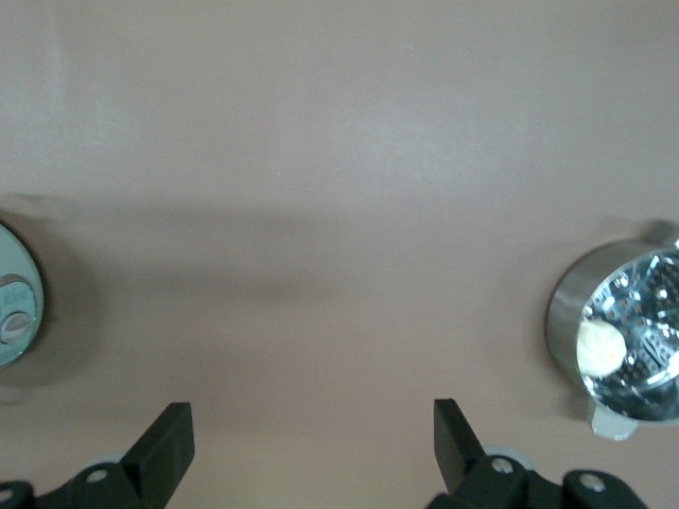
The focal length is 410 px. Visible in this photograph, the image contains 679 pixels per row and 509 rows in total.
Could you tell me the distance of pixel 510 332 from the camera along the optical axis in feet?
1.96

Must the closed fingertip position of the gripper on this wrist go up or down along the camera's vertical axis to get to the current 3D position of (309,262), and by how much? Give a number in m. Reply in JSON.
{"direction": "up", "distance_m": 0.051}

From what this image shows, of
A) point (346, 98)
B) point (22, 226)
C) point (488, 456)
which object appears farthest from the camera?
point (22, 226)

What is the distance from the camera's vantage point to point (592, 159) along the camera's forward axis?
0.55 m

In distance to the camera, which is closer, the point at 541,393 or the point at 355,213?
the point at 355,213

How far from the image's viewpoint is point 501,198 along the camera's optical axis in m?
0.56

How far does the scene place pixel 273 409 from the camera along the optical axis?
2.054 ft

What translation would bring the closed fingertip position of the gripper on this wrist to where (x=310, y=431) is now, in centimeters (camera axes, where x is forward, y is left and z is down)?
(46.8, 3.8, 21.1)

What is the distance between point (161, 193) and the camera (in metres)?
0.56

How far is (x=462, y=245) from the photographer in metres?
0.57

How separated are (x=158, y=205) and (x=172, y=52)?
0.658 feet

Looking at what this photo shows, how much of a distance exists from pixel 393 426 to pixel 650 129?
0.55 m

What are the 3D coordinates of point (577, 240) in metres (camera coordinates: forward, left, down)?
(0.569, -0.328, -0.022)

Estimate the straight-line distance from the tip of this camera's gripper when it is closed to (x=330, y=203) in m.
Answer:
0.42

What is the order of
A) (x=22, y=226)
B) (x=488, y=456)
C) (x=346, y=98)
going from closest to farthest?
(x=488, y=456), (x=346, y=98), (x=22, y=226)

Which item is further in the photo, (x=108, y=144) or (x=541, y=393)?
(x=541, y=393)

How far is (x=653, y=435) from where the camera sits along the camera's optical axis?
0.63 metres

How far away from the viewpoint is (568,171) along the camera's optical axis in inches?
21.67

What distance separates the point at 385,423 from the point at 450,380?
12.0 centimetres

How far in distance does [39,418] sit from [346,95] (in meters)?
0.67

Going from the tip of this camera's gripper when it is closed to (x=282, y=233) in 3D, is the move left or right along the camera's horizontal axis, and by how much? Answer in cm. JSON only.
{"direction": "left", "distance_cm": 7.2}

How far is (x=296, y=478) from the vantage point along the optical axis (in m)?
0.65

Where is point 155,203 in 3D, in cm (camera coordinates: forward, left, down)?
(56.7, 25.9, -7.4)

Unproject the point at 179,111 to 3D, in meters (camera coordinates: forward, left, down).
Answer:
(0.543, 0.216, -0.192)

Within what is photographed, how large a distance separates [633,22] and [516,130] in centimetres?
18.8

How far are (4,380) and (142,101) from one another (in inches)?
18.70

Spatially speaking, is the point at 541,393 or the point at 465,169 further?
the point at 541,393
